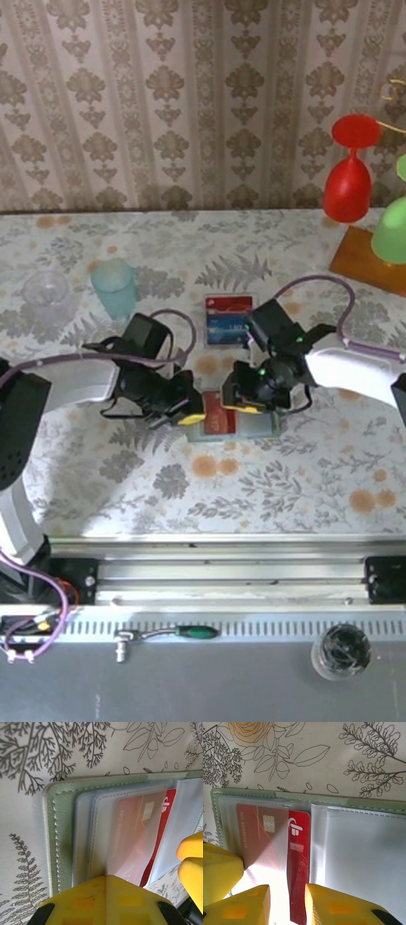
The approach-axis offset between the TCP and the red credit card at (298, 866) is 0.02 m.
